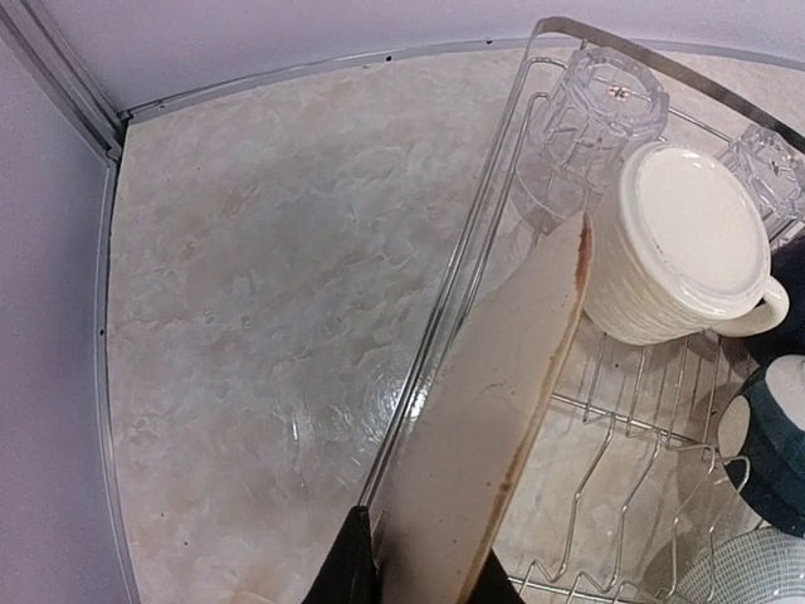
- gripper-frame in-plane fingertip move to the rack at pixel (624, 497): right: 143 mm, down: 135 mm
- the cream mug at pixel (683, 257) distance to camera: 176 mm
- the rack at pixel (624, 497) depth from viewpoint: 246 mm
